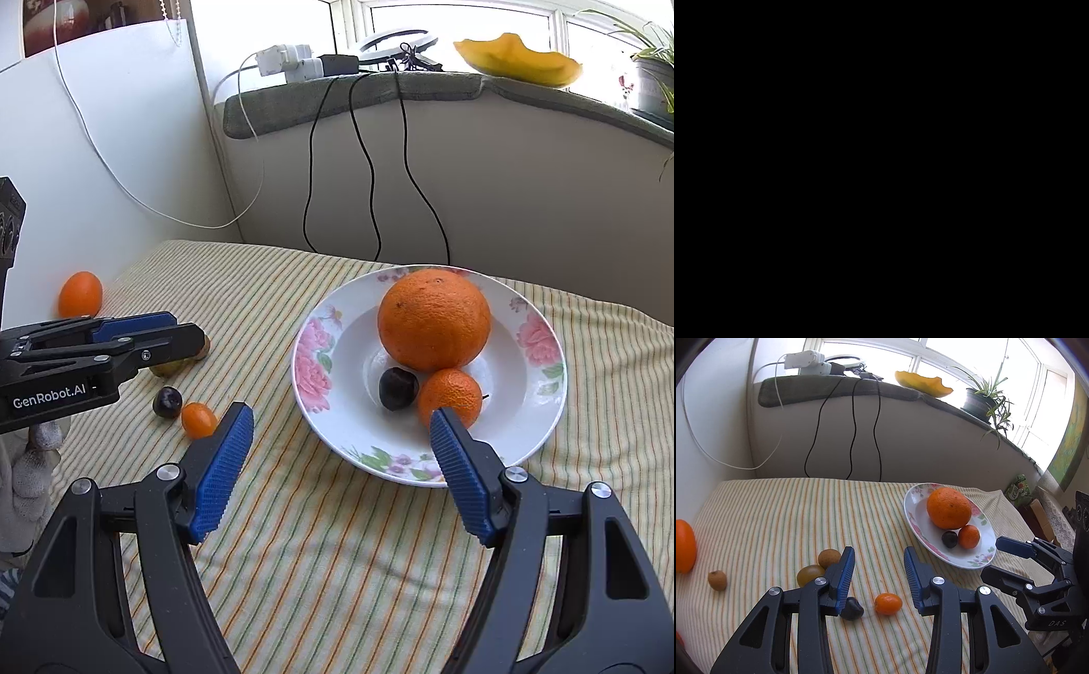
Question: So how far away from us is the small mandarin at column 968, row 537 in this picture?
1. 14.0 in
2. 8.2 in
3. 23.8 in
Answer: 2

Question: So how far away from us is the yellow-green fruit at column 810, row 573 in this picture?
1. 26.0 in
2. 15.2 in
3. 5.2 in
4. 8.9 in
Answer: 3

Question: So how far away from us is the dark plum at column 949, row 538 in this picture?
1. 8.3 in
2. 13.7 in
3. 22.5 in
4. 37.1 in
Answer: 1

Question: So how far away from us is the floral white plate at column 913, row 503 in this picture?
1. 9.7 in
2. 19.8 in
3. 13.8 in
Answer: 1

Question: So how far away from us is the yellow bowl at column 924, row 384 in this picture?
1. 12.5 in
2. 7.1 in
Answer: 1

